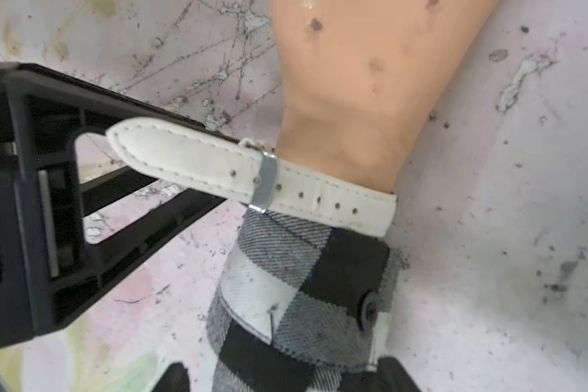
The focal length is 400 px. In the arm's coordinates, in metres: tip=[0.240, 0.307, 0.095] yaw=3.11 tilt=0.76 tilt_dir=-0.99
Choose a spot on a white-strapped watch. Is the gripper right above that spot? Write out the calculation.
White-strapped watch: pixel (305, 191)
Where the gripper would land: (332, 344)
Gap right in the picture ≈ -0.002 m
Gap up in the picture ≈ 0.044 m
Picture right, in the arm's axes = (cos(yaw), sin(yaw)) = (cos(3.11), sin(3.11)) = (-1.000, 0.032)
Picture up, in the arm's axes = (-sin(yaw), cos(yaw)) = (-0.032, -1.000)
Move = gap right × picture right + gap up × picture up = -0.002 × (-1.000, 0.032) + 0.044 × (-0.032, -1.000) = (0.001, -0.044) m
New position = tip + move = (0.240, 0.307) + (0.001, -0.044) = (0.241, 0.263) m
Distance to move = √(0.001² + (-0.044)²) = 0.044 m
Lined up (within 0.02 m)? 0.044 ≥ 0.02, so no
